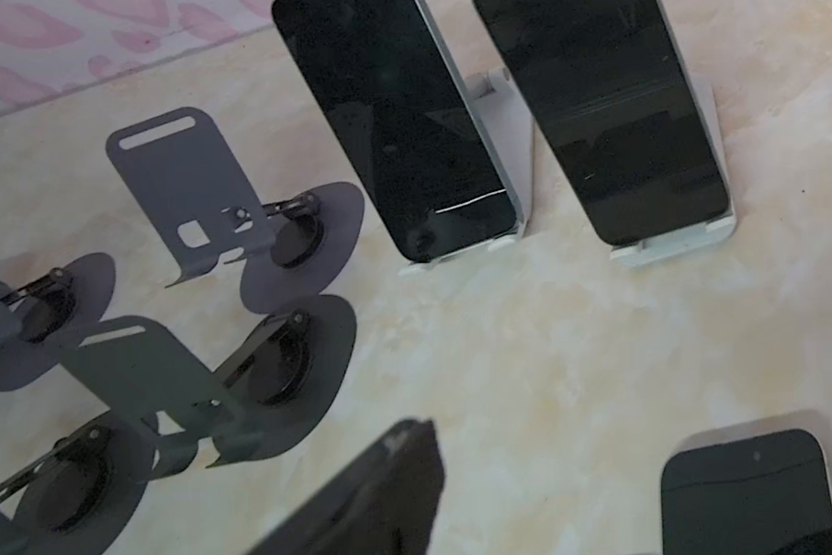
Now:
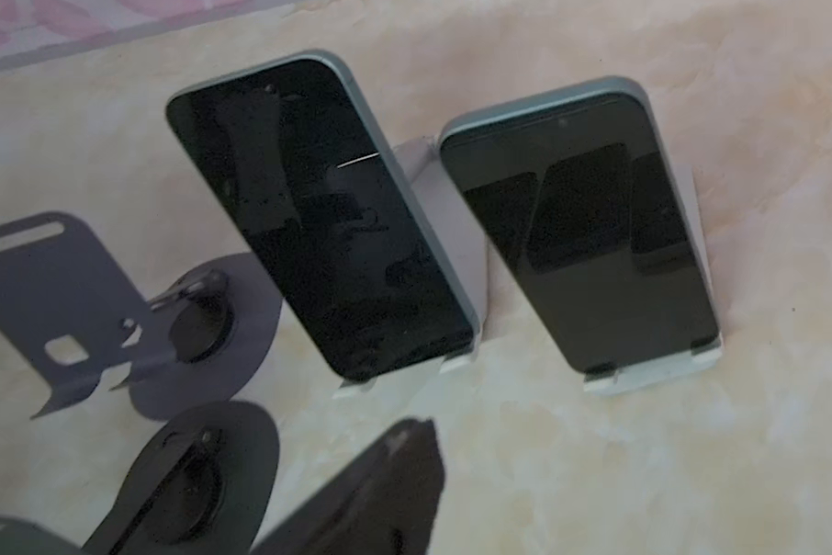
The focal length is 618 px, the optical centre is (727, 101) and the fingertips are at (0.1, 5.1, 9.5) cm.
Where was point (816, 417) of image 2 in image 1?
[823, 277]
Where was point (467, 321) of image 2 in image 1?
[514, 210]
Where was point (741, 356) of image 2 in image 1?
[754, 232]
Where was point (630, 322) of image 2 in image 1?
[653, 199]
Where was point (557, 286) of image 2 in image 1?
[590, 165]
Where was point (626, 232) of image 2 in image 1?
[650, 117]
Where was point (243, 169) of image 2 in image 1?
[329, 60]
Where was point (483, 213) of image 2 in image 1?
[528, 97]
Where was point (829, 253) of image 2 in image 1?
out of view
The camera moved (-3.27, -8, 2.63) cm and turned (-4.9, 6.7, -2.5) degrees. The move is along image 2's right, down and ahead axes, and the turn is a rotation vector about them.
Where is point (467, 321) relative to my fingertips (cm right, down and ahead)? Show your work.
In image 1: (514, 210)
Lens distortion: small
Corrected for the turn = (514, 210) rotated by (4.9, -6.7, 2.5) degrees = (429, 149)
Disparity in y = 149 − 321 = -172 px
Pixels from centre = 149 − 101 = 48 px
Depth = (focal length × move down − pixels from centre × move ahead) ÷ disparity = (618 × (-8) − 48 × 2.63) ÷ (-172) = (-4944 − 126.24) ÷ (-172) = -5070.24 ÷ (-172) = 29.5 cm
Right of the camera ≈ -12.4 cm
Down from the camera ≈ 9.8 cm
Offset = (right, down, depth) − fingertips = (-12.4, 9.8, 29.5) − (0.1, 5.1, 9.5) = (-12.5, 4.7, 20.0) cm
Is that point where the fingertips would close? no
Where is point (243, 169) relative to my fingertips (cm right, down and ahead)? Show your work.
In image 1: (329, 60)
Lens distortion: small
Corrected for the turn = (329, 60) rotated by (4.9, -6.7, 2.5) degrees = (216, -21)
Disparity in y = -21 − 169 = -190 px
Pixels from centre = -21 − 101 = -122 px
Depth = (focal length × move down − pixels from centre × move ahead) ÷ disparity = (618 × (-8) − (-122) × 2.63) ÷ (-190) = (-4944 − (-320.86)) ÷ (-190) = -4623.14 ÷ (-190) = 24.3 cm
Right of the camera ≈ -19.1 cm
Down from the camera ≈ 2.5 cm
Offset = (right, down, depth) − fingertips = (-19.1, 2.5, 24.3) − (0.1, 5.1, 9.5) = (-19.2, -2.6, 14.8) cm
Is that point where the fingertips would close? no
